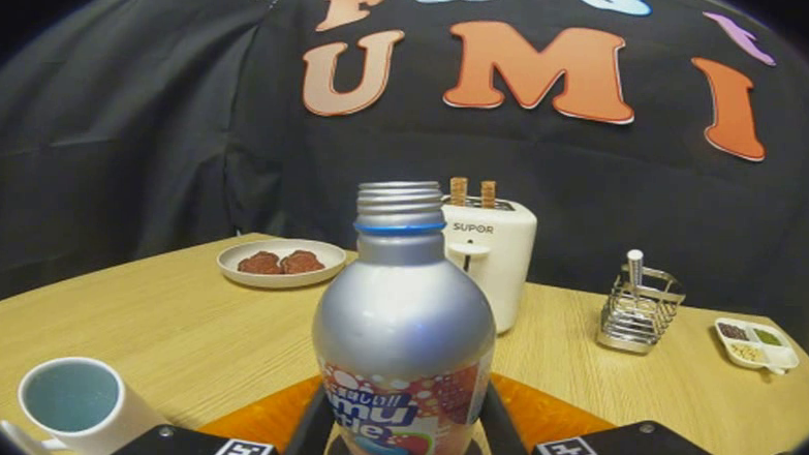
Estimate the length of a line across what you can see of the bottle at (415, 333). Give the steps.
True span ≈ 6.2 cm
Edge pixels: (313, 336), (495, 331)
Span in the image = √((495 − 313)² + (336 − 331)²) = 182 px
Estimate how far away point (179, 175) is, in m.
0.79
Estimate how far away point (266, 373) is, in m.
0.28
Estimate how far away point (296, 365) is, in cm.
29.7
